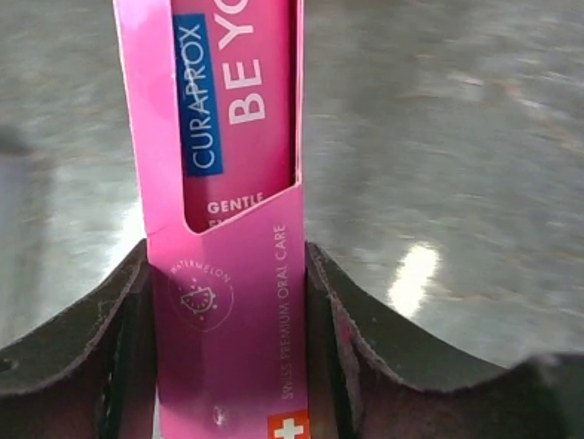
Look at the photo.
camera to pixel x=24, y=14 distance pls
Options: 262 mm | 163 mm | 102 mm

262 mm

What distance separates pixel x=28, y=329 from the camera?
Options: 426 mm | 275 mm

275 mm

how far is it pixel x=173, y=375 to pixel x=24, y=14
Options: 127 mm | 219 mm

219 mm

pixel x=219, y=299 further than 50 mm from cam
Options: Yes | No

Yes

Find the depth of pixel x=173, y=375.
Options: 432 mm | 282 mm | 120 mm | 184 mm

120 mm

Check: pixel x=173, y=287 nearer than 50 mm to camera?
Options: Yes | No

No

